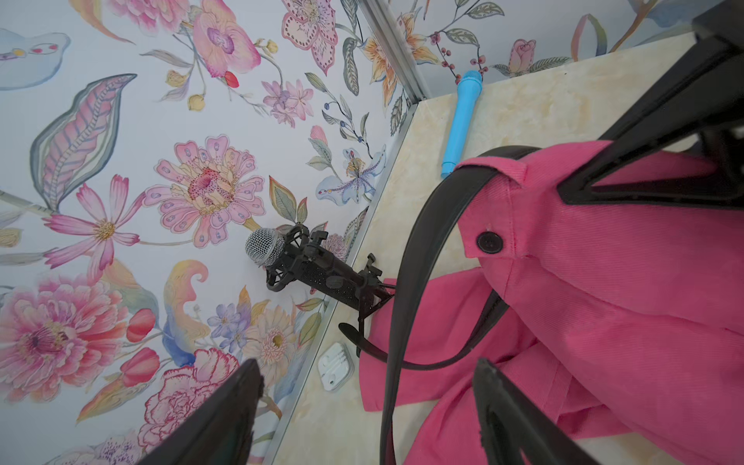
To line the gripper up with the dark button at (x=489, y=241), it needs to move 9.2 centimetres right.
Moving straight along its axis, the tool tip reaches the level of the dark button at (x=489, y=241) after 11.0 centimetres.
